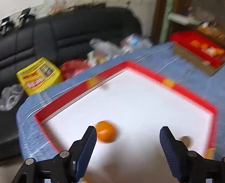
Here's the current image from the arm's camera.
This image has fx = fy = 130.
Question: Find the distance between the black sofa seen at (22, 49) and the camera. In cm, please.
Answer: 78.5

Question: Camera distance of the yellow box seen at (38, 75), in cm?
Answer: 68.9

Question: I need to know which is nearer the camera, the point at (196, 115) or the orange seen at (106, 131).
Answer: orange seen at (106, 131)

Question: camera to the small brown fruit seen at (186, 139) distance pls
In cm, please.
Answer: 17.2

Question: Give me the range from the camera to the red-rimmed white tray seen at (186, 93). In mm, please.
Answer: 253

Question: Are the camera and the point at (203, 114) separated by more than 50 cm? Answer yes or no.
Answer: no

